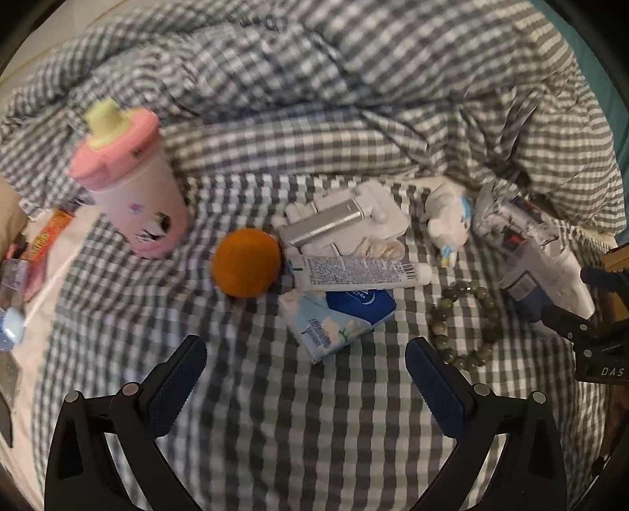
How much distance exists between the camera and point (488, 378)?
144 mm

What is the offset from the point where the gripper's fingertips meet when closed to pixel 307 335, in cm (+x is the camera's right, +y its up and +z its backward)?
(0.2, -0.8, -2.3)

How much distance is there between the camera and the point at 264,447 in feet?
0.423

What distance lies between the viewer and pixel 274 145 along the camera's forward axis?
227 mm

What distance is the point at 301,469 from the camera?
0.120 meters

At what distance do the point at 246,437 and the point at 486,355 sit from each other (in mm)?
198

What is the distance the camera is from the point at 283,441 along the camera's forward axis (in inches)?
5.11

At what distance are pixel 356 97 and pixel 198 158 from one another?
178mm

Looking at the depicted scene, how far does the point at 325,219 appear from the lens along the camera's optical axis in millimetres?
194

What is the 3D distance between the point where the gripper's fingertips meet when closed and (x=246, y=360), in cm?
5.7

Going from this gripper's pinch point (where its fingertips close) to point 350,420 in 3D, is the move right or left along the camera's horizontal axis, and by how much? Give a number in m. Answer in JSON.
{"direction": "right", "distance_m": 0.031}

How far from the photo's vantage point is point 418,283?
0.591 ft

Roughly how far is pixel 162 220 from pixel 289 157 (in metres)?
0.143

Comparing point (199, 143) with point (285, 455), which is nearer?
point (285, 455)

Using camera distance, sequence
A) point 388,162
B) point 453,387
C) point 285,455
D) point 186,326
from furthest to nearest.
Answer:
point 388,162 > point 186,326 > point 285,455 > point 453,387

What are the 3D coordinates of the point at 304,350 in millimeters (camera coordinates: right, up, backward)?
(-1, -58, -166)

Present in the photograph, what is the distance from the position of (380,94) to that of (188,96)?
0.190 meters

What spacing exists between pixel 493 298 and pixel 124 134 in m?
0.346

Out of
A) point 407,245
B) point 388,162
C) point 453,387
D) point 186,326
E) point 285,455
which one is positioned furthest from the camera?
point 388,162

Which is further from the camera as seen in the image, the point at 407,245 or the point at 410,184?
the point at 410,184

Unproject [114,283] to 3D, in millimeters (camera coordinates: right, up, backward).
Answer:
(-200, -16, -196)

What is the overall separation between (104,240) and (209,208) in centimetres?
14.2

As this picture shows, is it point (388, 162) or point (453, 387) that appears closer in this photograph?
point (453, 387)

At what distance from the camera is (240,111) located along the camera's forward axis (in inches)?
8.26

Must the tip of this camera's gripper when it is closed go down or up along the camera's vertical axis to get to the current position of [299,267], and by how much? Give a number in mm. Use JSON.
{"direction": "up", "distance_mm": 36}

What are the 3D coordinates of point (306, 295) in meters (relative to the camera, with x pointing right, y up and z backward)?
(0.001, -0.018, -0.168)

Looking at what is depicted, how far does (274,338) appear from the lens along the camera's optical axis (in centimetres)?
17.0
